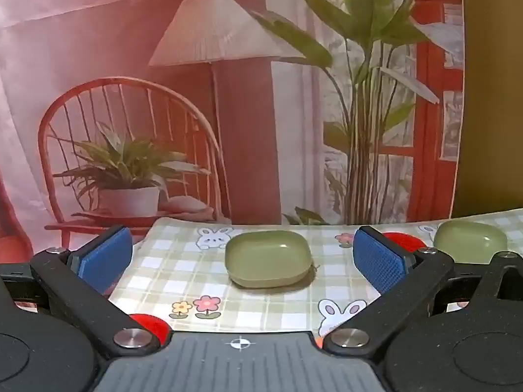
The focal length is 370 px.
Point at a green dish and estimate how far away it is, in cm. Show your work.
Position in the image: (267, 258)
Endpoints: (224, 264), (312, 256)
Apparent size = √((312 − 224)² + (264 − 256)²) = 88 px
Actual size ≈ 15.0 cm
Depth = focal length × actual size ÷ apparent size = 370 × 15.0 ÷ 88 = 63.1 cm
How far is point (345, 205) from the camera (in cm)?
76.6
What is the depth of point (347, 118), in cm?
68.9
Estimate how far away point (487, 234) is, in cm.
57.9
